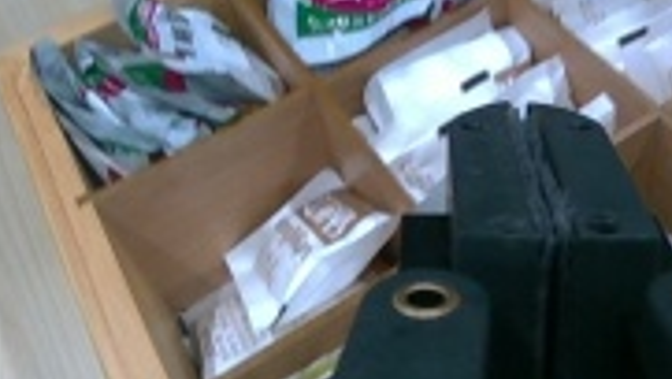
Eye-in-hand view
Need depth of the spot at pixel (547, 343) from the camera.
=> 3.2 inches
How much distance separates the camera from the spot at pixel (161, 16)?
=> 10.4 inches
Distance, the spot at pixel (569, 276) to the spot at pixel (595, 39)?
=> 7.2 inches
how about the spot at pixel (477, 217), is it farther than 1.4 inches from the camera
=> Yes
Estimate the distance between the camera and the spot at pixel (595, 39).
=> 9.5 inches
